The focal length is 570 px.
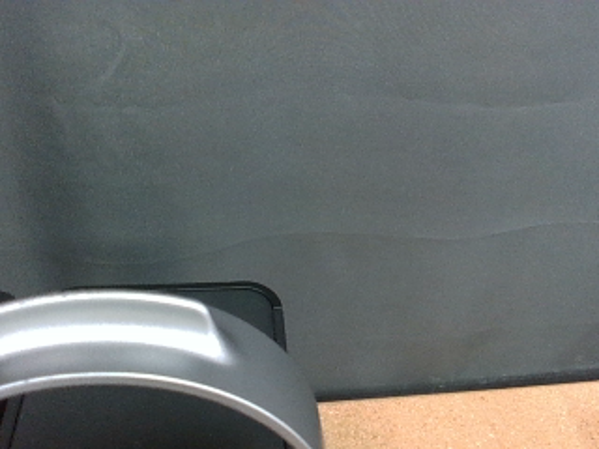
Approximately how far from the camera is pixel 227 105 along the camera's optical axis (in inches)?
15.61

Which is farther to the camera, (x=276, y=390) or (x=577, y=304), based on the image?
(x=577, y=304)

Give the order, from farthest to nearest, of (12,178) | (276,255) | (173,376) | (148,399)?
1. (276,255)
2. (12,178)
3. (148,399)
4. (173,376)

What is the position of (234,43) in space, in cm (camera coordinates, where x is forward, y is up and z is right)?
(37.5, 11.7, -4.8)

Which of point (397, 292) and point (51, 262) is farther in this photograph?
point (397, 292)

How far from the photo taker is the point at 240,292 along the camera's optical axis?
295 millimetres

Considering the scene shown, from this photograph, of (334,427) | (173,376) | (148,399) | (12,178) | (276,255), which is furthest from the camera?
(334,427)

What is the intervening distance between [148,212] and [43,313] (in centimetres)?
30.1

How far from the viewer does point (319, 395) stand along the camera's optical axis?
0.597 meters

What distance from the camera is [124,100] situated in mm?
372

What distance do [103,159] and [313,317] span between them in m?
0.244

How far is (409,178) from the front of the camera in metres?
0.469

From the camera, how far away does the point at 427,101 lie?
1.420 ft

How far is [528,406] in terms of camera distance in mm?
607

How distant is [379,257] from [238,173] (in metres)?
0.157

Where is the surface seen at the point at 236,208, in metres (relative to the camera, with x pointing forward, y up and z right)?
(0.449, 0.012, -0.057)

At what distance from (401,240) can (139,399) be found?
306 millimetres

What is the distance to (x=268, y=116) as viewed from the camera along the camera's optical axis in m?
0.413

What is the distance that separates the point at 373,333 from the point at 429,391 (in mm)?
114

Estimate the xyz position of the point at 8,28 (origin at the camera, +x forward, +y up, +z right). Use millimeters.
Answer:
(343, 116, -179)

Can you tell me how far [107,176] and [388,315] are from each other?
0.956ft

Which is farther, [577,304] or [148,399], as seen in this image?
[577,304]

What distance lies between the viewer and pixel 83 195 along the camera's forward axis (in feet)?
1.347
